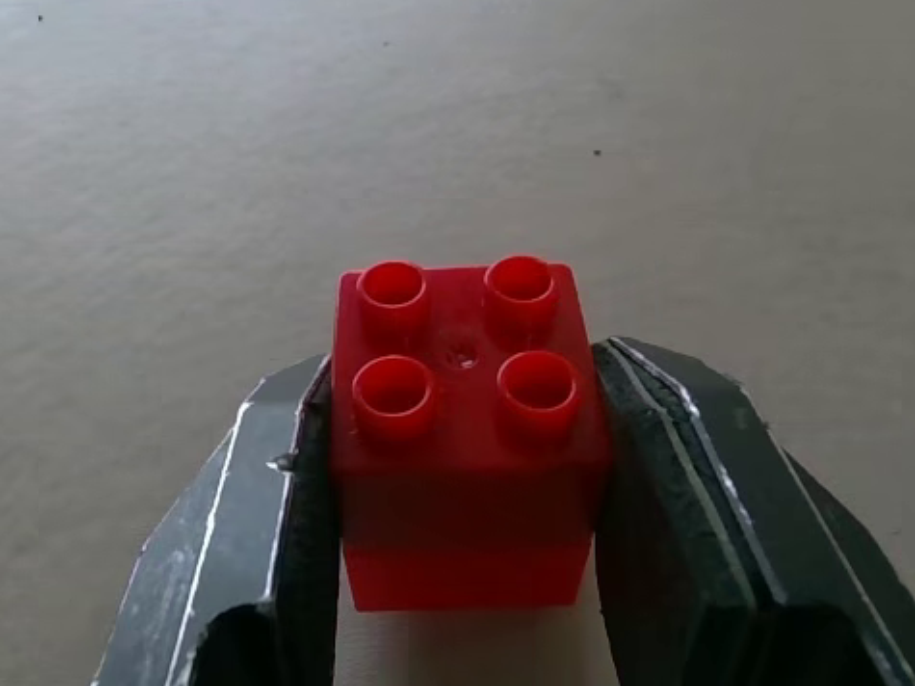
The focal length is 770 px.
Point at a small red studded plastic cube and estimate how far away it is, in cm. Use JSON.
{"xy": [461, 432], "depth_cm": 8.0}
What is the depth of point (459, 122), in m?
0.18
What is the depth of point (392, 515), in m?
0.08
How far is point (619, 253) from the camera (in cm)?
14.7
